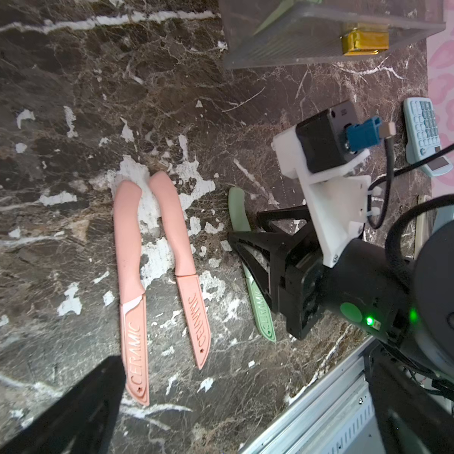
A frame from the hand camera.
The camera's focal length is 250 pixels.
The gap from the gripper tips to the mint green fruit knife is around 17.4 cm.
